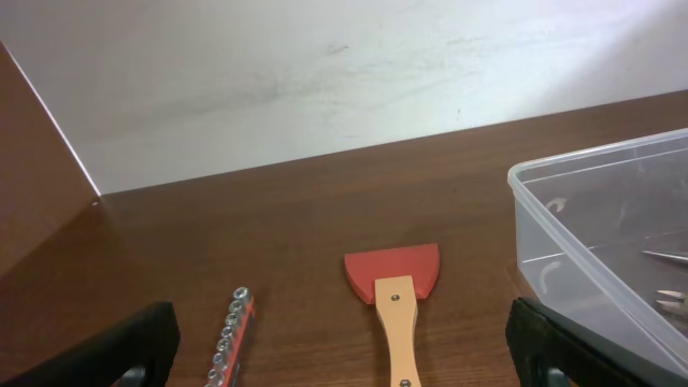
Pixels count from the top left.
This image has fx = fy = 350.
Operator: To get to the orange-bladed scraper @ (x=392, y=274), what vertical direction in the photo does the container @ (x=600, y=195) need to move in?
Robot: Down
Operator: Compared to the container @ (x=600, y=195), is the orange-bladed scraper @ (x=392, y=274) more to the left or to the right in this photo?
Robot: Left
